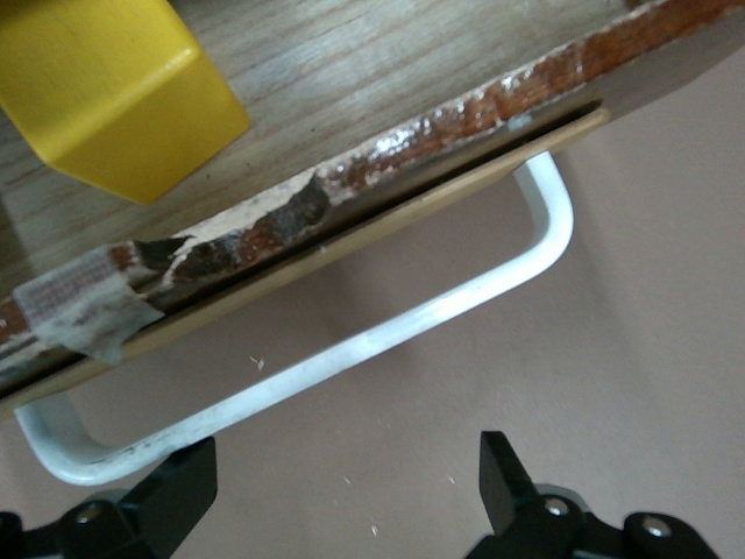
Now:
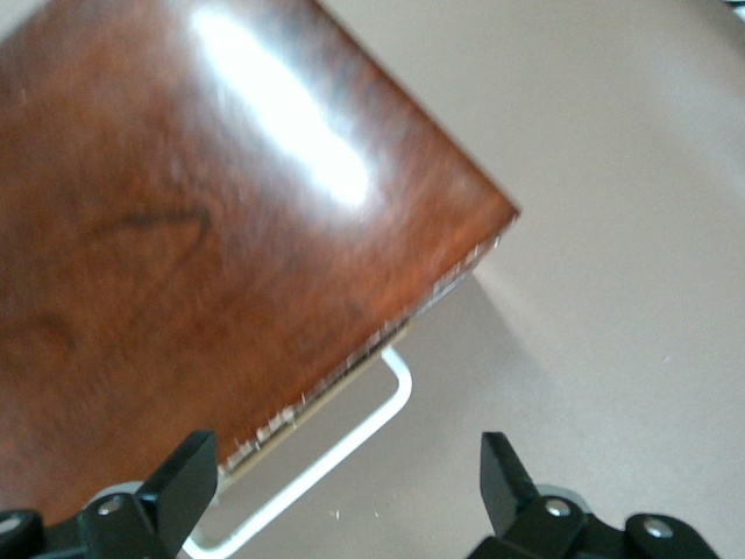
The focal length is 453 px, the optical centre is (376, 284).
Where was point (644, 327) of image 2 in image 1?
out of view
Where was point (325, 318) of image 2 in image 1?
out of view
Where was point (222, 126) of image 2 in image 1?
out of view
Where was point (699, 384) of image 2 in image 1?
out of view
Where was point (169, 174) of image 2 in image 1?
out of view
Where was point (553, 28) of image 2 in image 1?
out of view
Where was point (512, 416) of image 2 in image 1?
[543, 287]
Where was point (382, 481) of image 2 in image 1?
[336, 334]
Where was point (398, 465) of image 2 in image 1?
[365, 316]
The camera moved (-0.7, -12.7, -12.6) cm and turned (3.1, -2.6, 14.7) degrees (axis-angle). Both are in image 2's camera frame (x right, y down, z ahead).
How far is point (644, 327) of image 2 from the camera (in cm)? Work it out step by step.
Same point in image 1: out of view, so can't triangulate
Depth by eye ≈ 39.1 cm
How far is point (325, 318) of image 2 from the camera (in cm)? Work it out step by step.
Same point in image 1: out of view, so can't triangulate
Depth by eye ≈ 20.7 cm
